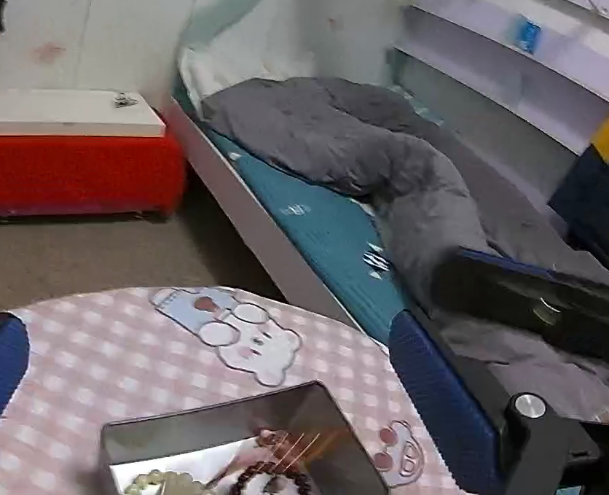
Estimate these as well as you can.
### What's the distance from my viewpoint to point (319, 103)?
I'd say 1.56 metres.

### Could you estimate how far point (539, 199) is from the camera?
The camera is 1.64 metres from point (539, 199).

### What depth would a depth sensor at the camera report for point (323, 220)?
I'd estimate 1.19 metres.

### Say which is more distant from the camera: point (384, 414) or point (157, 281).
It's point (157, 281).

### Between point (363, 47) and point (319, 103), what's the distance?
0.71 metres

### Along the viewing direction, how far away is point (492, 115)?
Roughly 1.83 metres from the viewpoint.

